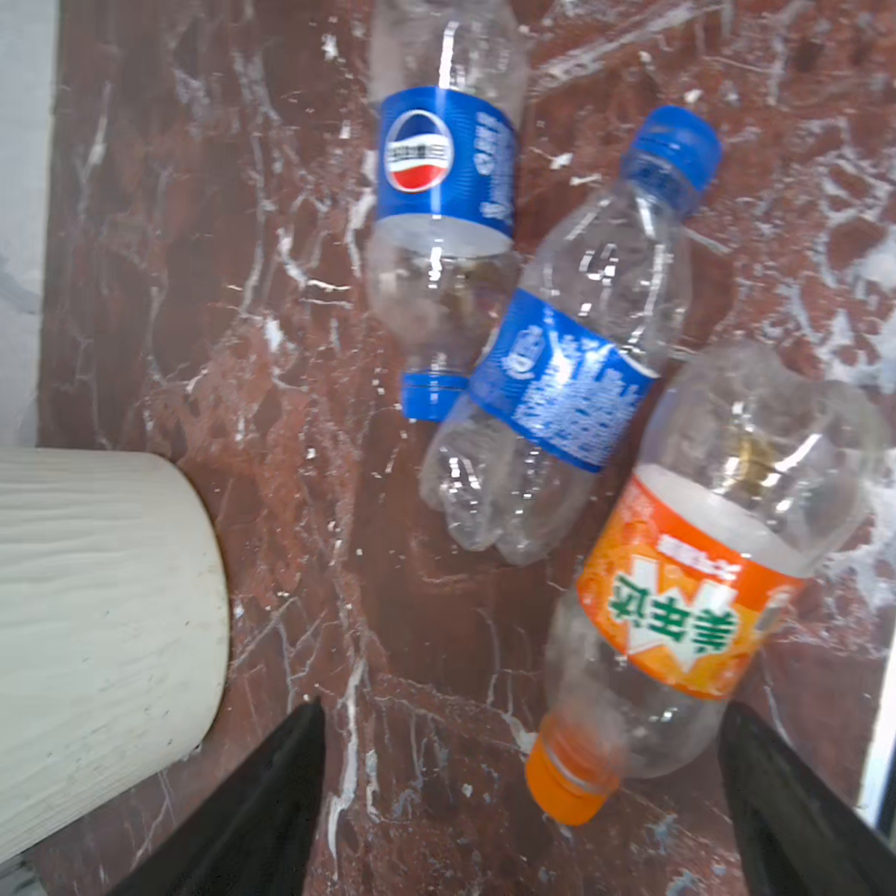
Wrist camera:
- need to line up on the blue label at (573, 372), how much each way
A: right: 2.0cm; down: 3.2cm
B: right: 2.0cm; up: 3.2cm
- B
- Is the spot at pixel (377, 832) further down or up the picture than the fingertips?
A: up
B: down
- B
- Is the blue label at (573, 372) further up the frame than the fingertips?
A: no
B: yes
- B
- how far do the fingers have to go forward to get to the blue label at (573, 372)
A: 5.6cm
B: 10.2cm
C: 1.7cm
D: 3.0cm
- B
